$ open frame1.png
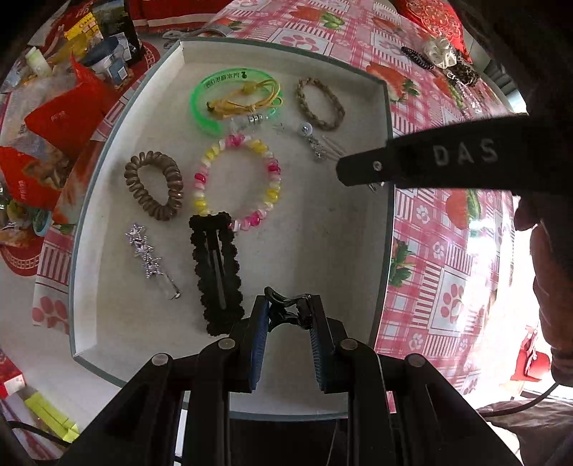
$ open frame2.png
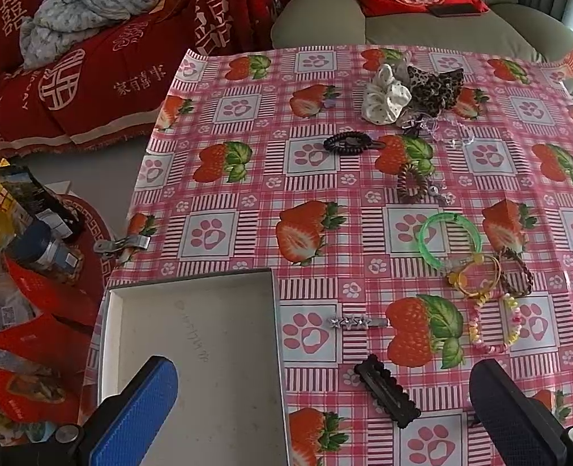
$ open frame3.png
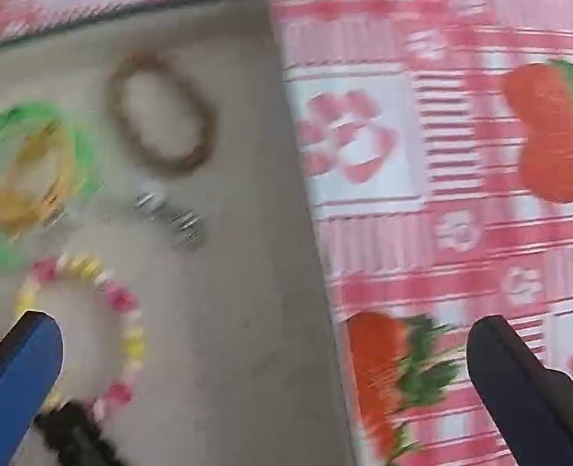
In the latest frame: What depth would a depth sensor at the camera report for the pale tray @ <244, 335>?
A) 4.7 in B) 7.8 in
B) 7.8 in
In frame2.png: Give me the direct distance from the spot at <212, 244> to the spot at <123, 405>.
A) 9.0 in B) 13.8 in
B) 13.8 in
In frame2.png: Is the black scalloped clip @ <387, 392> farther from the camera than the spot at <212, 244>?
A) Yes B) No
B) No
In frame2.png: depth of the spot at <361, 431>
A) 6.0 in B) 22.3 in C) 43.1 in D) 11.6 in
D) 11.6 in
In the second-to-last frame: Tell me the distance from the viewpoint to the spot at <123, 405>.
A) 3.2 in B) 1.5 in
A) 3.2 in
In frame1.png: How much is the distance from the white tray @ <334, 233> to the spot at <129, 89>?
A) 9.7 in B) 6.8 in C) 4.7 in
A) 9.7 in
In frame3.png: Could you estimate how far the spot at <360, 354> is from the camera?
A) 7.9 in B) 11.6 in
A) 7.9 in
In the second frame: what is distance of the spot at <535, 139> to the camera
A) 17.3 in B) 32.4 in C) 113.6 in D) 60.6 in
A) 17.3 in
